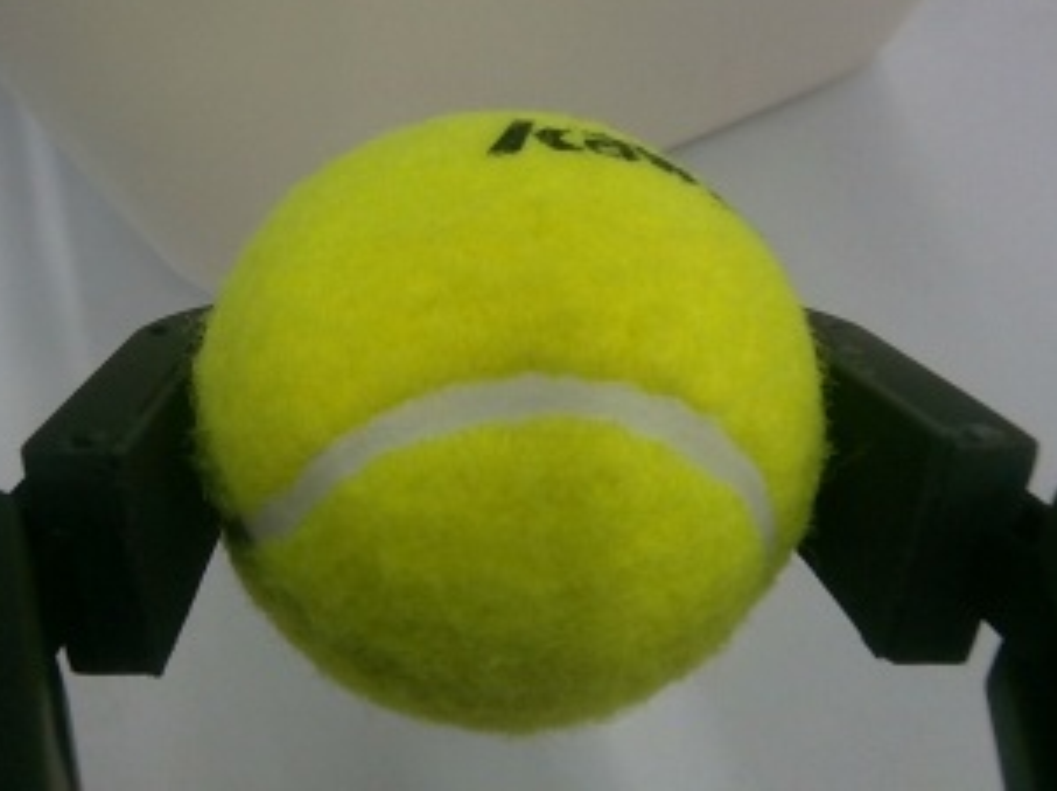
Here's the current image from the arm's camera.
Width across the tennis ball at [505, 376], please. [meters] 0.058
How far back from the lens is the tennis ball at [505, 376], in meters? 0.062
